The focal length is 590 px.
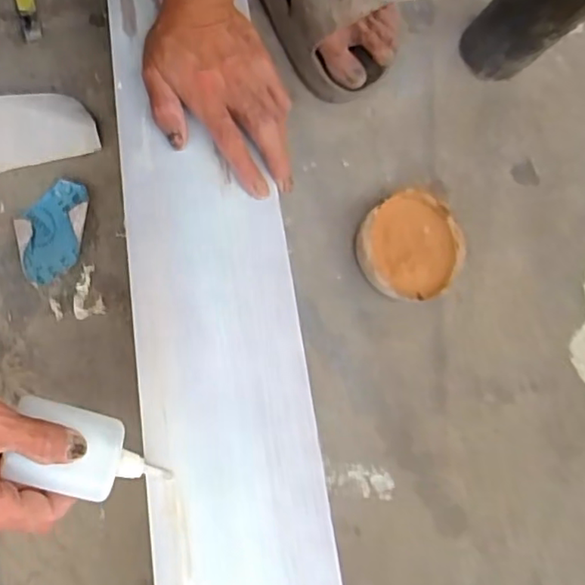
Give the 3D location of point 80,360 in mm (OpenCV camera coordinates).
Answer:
(-197, 62, 524)

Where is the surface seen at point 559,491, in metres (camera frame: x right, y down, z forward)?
(0.229, 0.175, 0.607)

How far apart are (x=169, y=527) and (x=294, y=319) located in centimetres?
16.5

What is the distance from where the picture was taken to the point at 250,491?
0.405 metres

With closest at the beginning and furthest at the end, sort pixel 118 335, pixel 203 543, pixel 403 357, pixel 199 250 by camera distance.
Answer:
pixel 203 543, pixel 199 250, pixel 118 335, pixel 403 357

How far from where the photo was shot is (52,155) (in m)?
0.530

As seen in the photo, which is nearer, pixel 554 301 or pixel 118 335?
pixel 118 335

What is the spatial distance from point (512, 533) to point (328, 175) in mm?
362

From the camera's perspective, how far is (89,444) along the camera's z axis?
35.8 cm

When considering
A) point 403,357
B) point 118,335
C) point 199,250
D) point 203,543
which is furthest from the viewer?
point 403,357

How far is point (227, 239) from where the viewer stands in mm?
446

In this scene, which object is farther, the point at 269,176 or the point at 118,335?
the point at 118,335

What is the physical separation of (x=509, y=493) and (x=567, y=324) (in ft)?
0.549

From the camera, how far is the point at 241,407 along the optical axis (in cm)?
41.7

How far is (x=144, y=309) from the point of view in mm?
416

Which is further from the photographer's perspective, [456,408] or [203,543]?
[456,408]

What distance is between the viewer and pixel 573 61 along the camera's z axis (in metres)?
0.684

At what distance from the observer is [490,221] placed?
621 millimetres

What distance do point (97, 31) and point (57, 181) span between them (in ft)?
0.539

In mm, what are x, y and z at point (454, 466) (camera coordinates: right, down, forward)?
(137, 154, 589)

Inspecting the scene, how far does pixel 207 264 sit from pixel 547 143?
39.6 centimetres

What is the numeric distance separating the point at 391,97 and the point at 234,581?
46.6cm

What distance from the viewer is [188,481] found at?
0.395 meters
